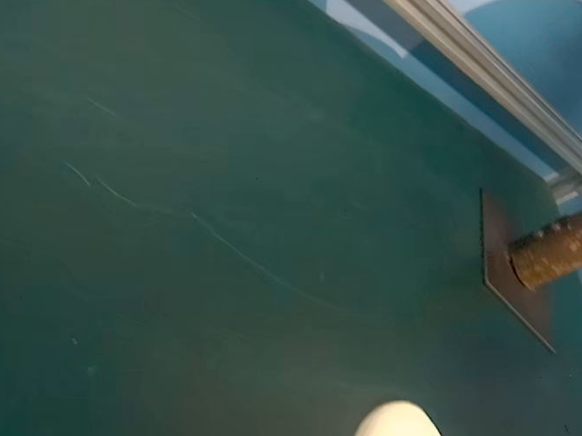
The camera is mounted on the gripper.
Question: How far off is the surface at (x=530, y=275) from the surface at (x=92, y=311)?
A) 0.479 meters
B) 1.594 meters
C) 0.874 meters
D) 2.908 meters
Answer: A) 0.479 meters

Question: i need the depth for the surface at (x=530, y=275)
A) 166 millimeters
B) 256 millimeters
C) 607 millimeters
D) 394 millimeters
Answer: C) 607 millimeters

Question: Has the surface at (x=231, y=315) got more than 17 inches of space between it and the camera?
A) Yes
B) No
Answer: B) No

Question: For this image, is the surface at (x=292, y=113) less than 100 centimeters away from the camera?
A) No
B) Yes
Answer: B) Yes

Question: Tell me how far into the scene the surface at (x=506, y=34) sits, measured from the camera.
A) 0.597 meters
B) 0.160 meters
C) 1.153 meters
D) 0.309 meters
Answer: A) 0.597 meters

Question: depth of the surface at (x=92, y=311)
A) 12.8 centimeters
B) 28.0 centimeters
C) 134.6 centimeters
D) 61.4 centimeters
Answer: B) 28.0 centimeters

